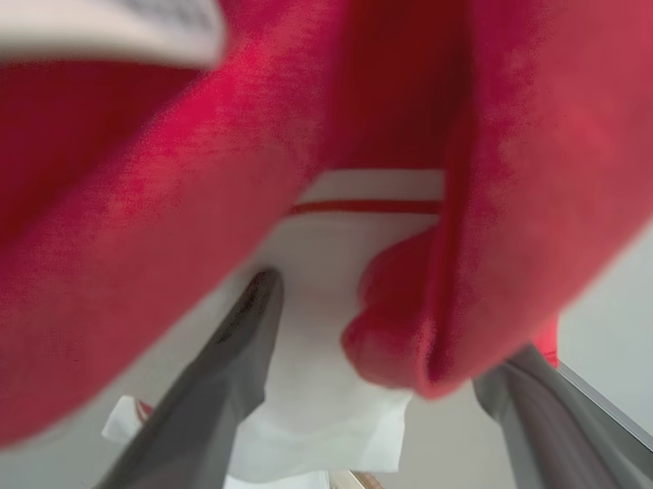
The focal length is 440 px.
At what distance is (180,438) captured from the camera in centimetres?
6.9

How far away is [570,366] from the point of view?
588 mm

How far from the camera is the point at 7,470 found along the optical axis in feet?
1.572

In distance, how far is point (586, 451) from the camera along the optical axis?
6.1cm

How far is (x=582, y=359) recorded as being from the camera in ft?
1.886

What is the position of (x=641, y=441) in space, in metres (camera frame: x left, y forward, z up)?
(-0.413, 0.542, -0.259)

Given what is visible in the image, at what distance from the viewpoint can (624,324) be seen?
0.519 meters

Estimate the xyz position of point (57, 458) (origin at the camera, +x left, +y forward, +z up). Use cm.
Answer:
(29.8, 49.8, -23.8)

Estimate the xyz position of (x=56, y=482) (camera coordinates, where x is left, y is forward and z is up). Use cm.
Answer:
(28.9, 47.8, -25.5)

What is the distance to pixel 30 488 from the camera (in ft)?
1.539

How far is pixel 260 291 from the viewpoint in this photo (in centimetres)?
9.8

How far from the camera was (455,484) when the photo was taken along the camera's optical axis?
544 mm
